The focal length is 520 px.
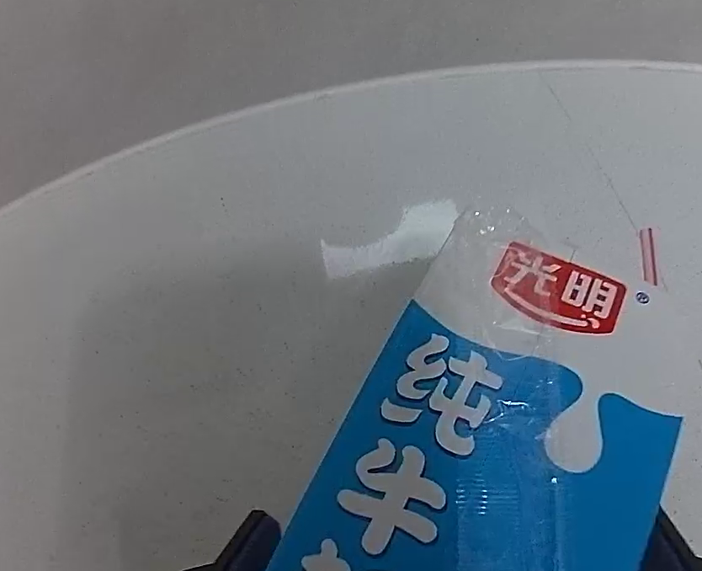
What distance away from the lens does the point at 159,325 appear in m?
0.164

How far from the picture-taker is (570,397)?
0.306 feet

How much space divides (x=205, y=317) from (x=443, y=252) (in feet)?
0.274

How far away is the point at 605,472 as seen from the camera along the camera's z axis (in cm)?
8.4

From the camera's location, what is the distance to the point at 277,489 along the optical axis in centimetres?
13.0

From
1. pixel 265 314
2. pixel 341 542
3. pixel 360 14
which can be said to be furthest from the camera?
pixel 360 14

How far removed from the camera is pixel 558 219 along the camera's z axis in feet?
0.545

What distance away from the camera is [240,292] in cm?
16.6

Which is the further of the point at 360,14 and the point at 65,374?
the point at 360,14

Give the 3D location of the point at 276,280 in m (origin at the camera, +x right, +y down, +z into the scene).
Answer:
(-0.024, -0.002, 0.166)

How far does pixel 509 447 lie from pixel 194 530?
0.090 m

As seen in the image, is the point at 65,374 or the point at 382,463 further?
the point at 65,374

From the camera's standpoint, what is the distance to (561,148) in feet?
0.606

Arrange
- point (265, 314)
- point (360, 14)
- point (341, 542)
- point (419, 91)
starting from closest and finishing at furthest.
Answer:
point (341, 542) < point (265, 314) < point (360, 14) < point (419, 91)

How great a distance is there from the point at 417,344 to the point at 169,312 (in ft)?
0.319

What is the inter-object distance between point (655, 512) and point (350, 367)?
3.56 inches

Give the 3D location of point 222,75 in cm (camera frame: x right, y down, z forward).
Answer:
(-5.5, -8.7, 19.8)

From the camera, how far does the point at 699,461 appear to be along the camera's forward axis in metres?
0.116

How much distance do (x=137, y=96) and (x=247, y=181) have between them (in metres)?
0.066

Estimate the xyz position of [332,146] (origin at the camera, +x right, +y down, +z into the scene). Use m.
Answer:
(-0.008, -0.054, 0.196)

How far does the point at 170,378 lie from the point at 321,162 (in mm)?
94

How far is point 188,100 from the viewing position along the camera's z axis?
20.4 centimetres
